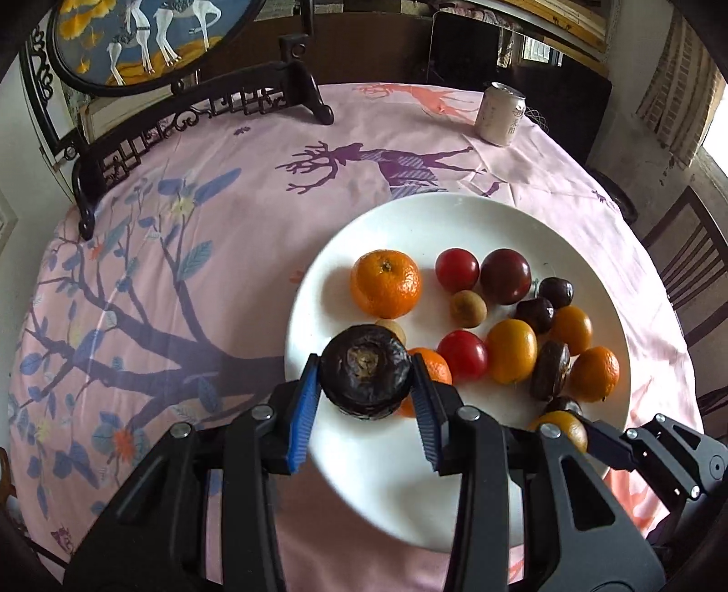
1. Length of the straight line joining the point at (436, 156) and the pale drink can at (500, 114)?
13.6 cm
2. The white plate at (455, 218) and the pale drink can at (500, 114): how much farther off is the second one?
8.4 cm
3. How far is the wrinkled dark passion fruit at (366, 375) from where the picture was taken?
11.0 cm
